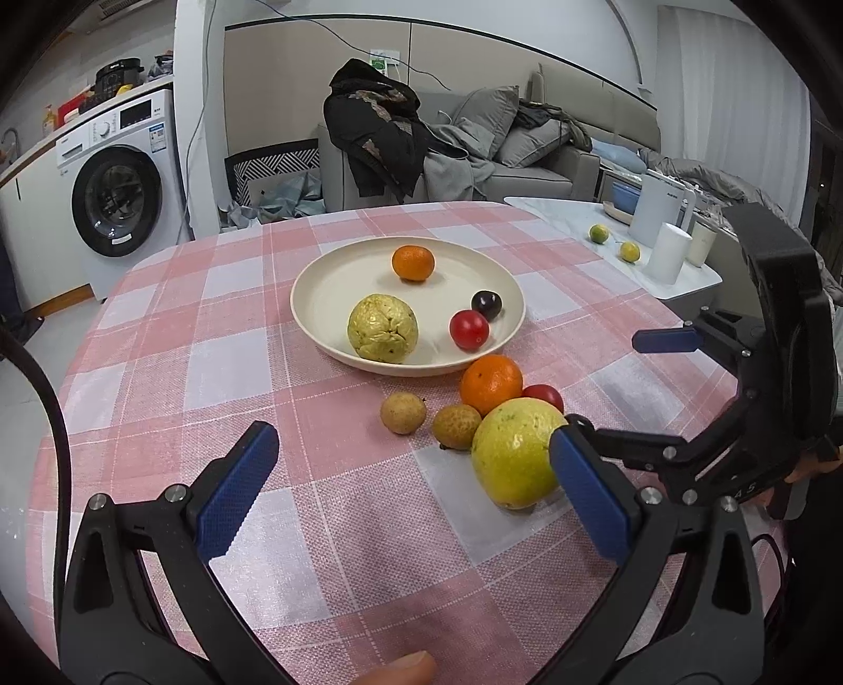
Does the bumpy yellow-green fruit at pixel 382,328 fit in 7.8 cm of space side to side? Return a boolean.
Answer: true
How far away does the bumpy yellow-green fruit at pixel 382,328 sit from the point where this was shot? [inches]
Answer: about 7.7 in
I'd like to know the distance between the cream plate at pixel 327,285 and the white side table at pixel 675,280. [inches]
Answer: about 29.3 in
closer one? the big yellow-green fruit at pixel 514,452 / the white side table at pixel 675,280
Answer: the big yellow-green fruit
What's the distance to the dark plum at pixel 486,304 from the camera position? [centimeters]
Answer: about 26.0 cm
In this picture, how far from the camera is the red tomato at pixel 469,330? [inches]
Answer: about 8.9 in
